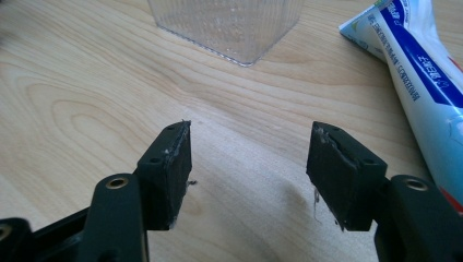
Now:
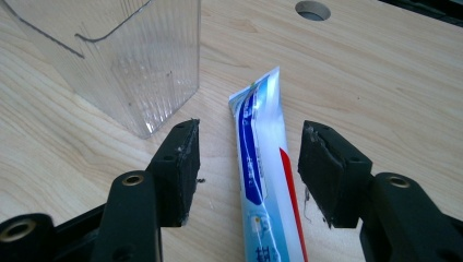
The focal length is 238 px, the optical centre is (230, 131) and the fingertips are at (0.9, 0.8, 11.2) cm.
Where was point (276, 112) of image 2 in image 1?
[429, 21]
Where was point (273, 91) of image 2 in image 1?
out of view
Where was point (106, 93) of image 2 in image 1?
out of view
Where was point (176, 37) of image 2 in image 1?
out of view
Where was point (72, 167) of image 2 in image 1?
[165, 94]
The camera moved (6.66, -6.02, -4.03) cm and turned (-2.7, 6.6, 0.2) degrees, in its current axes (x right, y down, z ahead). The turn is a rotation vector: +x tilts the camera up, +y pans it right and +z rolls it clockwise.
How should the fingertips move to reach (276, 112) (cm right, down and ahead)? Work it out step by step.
Match in image 1: (429, 21)
Lens distortion: small
With the camera's turn undone = (429, 21) rotated by (2.7, -6.6, -0.2) degrees = (390, 16)
Parallax in x = 390 − 276 = 114 px
Pixels from centre = 390 − 230 = 160 px
Depth = (focal length × move right − pixels from centre × move ahead) / parallax = (238 × 6.66 − 160 × (-4.03)) / 114 = (1585.08 − (-644.8)) / 114 = 2229.88 / 114 = 19.6 cm
Right of the camera = (x − centre x) × depth / focal length = (276 − 230) × 19.6 / 238 = 3.8 cm
Down from the camera = (y − centre y) × depth / focal length = (112 − 131) × 19.6 / 238 = -1.6 cm
Offset = (right, down, depth) − fingertips = (3.8, -1.6, 19.6) − (0.9, 0.8, 11.2) = (2.9, -2.4, 8.4) cm
Between the fingers? no
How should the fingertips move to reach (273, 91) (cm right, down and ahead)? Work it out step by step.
Match in image 1: out of view, so can't triangulate
Estimated depth ≈ 19.3 cm
Right of the camera = (x − centre x) × depth / focal length = (273 − 230) × 19.3 / 238 = 3.5 cm
Down from the camera = (y − centre y) × depth / focal length = (91 − 131) × 19.3 / 238 = -3.2 cm
Offset = (right, down, depth) − fingertips = (3.5, -3.2, 19.3) − (0.9, 0.8, 11.2) = (2.6, -4.0, 8.1) cm
Between the fingers? no
